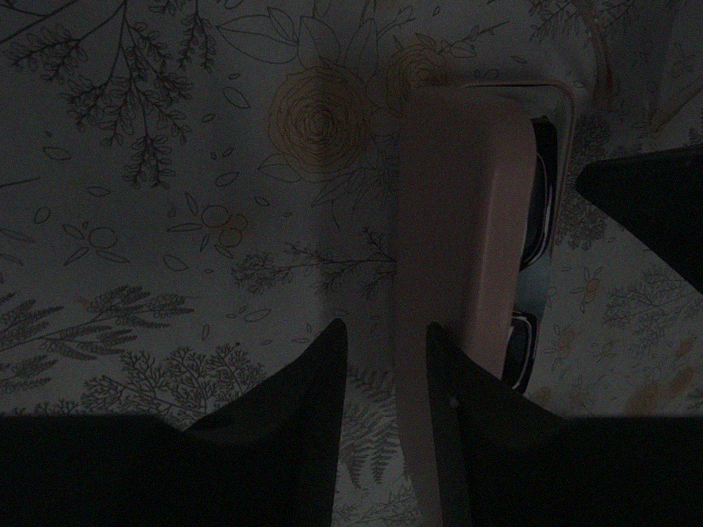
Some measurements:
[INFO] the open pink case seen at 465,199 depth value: 12.6 cm
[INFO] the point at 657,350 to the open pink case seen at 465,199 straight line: 28.1 cm
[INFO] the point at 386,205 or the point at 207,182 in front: The point at 207,182
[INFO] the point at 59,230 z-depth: 16.1 cm
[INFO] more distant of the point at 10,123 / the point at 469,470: The point at 10,123
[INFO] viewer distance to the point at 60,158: 15.3 cm
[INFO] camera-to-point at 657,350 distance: 31.8 cm
